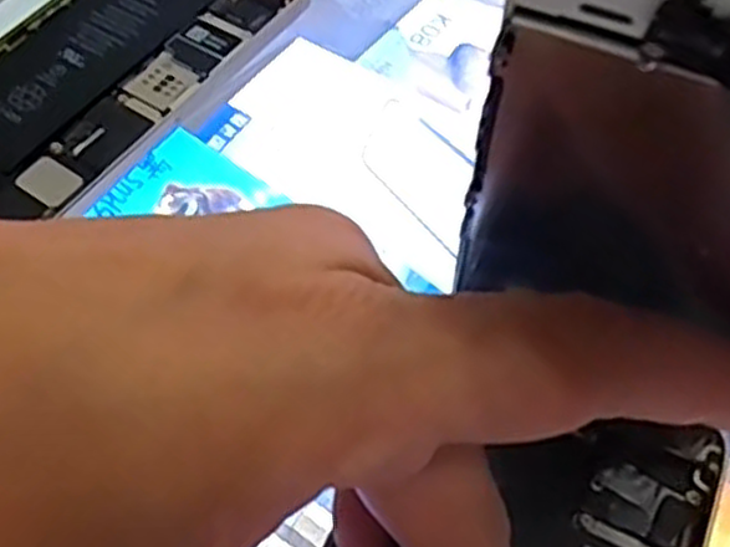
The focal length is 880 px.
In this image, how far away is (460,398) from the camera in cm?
10.7

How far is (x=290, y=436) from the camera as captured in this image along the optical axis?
10.0 centimetres

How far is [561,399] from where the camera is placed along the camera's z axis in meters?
0.115

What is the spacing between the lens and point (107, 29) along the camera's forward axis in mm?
238

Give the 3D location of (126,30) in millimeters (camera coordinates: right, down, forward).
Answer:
(-68, -69, 238)

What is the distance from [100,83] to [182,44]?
1.05 inches

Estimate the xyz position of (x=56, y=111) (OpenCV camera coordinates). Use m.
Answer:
(-0.081, -0.043, 0.218)

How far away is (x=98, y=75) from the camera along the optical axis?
0.227 meters

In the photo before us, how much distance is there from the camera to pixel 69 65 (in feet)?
0.747

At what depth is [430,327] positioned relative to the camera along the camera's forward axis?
0.109 m

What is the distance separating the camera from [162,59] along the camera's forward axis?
233 mm

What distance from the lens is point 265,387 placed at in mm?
100

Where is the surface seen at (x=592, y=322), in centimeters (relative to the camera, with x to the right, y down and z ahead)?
(2.8, 0.6, 12.0)
